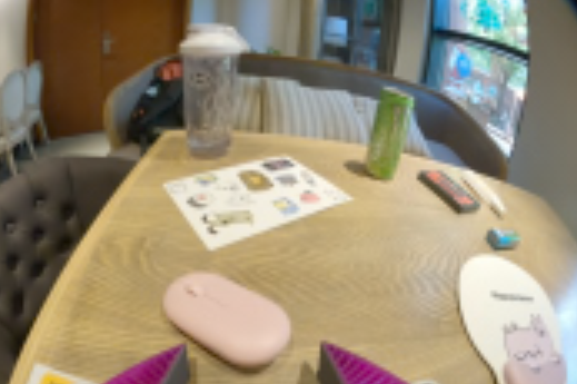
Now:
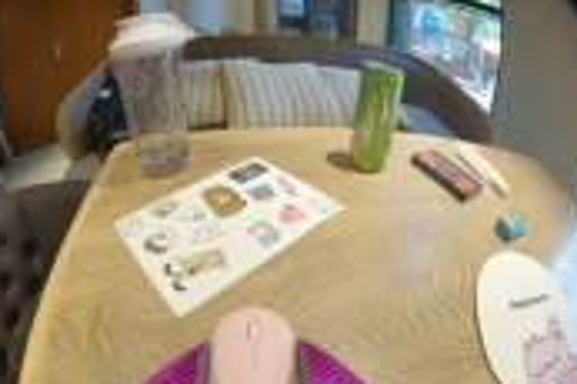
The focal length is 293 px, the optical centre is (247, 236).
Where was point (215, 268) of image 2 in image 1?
[242, 223]
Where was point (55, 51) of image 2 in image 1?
[103, 44]
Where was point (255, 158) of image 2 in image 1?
[284, 156]
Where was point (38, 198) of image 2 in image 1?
[84, 167]
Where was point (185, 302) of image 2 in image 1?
[215, 241]
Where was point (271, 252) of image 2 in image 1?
[289, 218]
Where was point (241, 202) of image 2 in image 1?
[270, 183]
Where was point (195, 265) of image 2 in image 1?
[227, 218]
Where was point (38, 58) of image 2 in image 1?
[86, 47]
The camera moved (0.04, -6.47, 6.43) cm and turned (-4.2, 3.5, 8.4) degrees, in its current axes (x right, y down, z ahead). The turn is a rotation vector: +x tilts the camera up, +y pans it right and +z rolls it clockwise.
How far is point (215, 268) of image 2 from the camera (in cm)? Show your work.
Match in image 1: (242, 223)
Lens distortion: small
Corrected for the turn = (242, 223) rotated by (4.2, -3.5, -8.4) degrees = (221, 204)
Disparity in y = 204 - 268 = -64 px
Pixels from centre = 204 - 236 = -32 px
Depth = (focal length × move down - pixels from centre × move ahead) / disparity = (293 × (-6.47) - (-32) × 6.43) / (-64) = (-1895.71 - (-205.76)) / (-64) = -1689.95 / (-64) = 26.4 cm
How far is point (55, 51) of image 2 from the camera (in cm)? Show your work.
Match in image 1: (103, 44)
Lens distortion: too large to triangulate
Depth ≈ 187.0 cm
